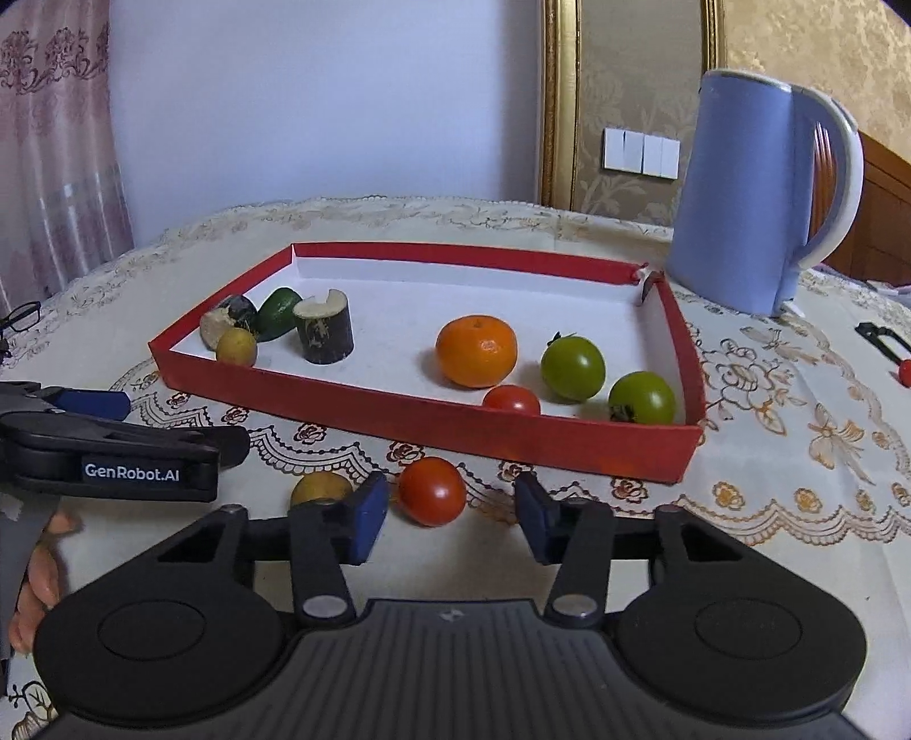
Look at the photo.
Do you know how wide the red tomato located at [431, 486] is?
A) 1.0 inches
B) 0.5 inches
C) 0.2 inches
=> A
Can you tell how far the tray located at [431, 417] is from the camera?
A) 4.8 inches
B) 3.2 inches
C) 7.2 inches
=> C
